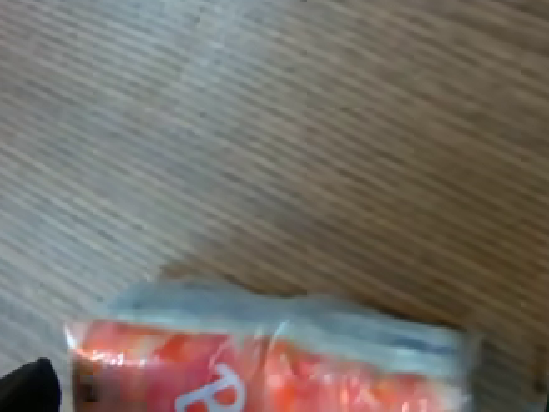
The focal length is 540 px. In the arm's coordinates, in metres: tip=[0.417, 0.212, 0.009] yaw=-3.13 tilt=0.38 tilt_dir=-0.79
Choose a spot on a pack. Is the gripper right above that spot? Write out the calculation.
Pack: pixel (276, 397)
Where the gripper would land: (300, 391)
Error right in the picture ≈ -0.002 m
Error up in the picture ≈ 0.004 m
Picture right, in the arm's axes = (cos(yaw), sin(yaw)) = (cos(-3.13), sin(-3.13)) = (-1.000, -0.012)
Picture up, in the arm's axes = (-sin(yaw), cos(yaw)) = (0.012, -1.000)
Move = error right * picture right + error up * picture up = -0.002 * (-1.000, -0.012) + 0.004 * (0.012, -1.000) = (0.002, -0.004) m
Target = tip + move = (0.417, 0.212) + (0.002, -0.004) = (0.419, 0.208) m
Length of the move = sqrt(0.002^2 + (-0.004)^2) = 0.004 m
Lined up (within 0.02 m)? 0.004 < 0.02, so yes
